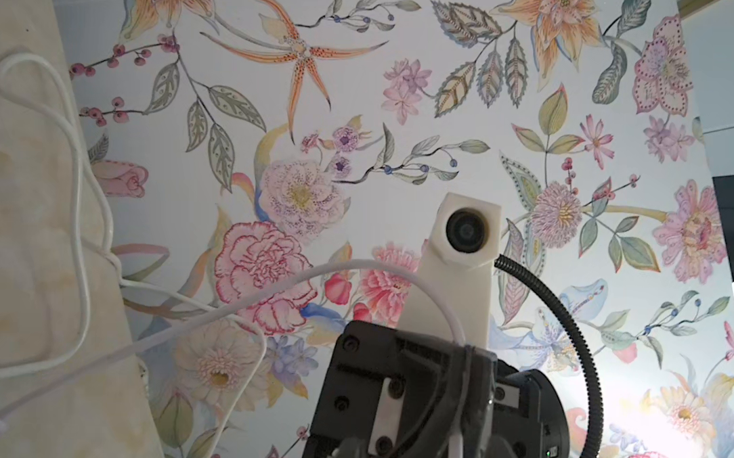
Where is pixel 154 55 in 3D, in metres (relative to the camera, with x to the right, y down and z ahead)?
(-0.288, -0.227, 0.664)

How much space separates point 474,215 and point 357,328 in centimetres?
7.6

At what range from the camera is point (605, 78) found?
0.735 metres

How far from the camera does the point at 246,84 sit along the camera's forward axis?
2.219ft

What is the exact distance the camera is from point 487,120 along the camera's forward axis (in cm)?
71.5

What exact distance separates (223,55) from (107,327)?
0.367 metres

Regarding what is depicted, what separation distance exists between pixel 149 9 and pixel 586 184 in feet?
2.323

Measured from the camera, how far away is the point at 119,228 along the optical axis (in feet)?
2.174

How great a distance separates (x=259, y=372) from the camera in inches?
26.90

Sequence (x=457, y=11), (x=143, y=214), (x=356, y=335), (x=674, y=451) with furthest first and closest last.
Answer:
(x=674, y=451) > (x=457, y=11) > (x=143, y=214) > (x=356, y=335)

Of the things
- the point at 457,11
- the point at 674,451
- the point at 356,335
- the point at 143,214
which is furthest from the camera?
the point at 674,451

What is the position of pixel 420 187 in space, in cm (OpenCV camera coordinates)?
(8.7, -6.3, 70.5)

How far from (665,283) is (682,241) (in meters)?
0.079

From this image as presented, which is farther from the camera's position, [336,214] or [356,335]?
[336,214]

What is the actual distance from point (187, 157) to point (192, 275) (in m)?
0.153

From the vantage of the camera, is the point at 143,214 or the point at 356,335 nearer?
the point at 356,335

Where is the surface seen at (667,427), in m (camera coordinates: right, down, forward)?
(0.532, 0.328, 0.756)

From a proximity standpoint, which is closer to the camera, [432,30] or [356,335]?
[356,335]

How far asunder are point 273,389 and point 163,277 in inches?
8.32

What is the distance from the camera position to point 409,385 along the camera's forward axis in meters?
0.185

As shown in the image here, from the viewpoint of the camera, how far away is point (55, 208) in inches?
18.91

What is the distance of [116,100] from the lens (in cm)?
66.0

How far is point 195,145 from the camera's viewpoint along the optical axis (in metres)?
0.671
